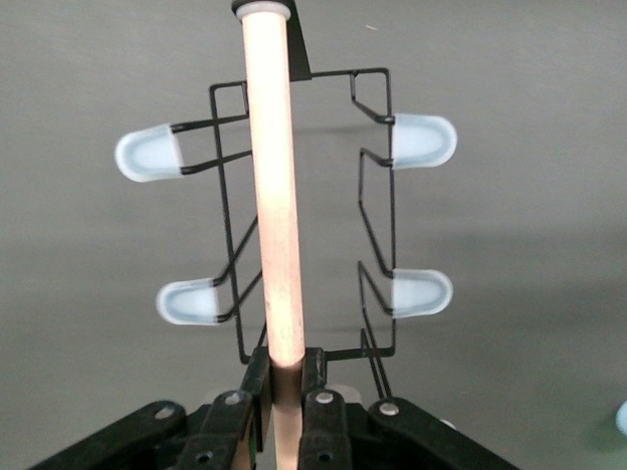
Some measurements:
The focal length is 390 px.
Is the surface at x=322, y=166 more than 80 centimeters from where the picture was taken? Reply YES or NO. NO
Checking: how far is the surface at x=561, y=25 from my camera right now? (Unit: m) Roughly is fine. 0.41 meters
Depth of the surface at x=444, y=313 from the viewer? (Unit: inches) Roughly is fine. 19 inches
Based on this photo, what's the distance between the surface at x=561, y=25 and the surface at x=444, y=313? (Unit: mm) 342 millimeters
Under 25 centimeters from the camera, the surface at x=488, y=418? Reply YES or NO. NO
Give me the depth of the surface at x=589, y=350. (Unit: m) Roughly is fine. 0.50 meters
